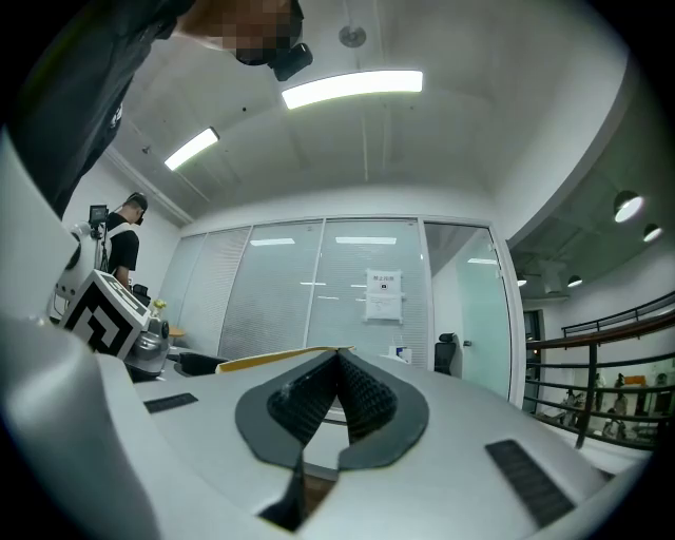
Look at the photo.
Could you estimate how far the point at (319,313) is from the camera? Looks like 144 cm.
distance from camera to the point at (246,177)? Close to 254 cm.
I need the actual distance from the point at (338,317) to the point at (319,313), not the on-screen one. Best guess: 18 cm.
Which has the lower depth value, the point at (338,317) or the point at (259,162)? The point at (338,317) is closer to the camera.
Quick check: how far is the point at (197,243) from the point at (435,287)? approx 379 cm
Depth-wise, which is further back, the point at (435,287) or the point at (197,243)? The point at (197,243) lies farther out.
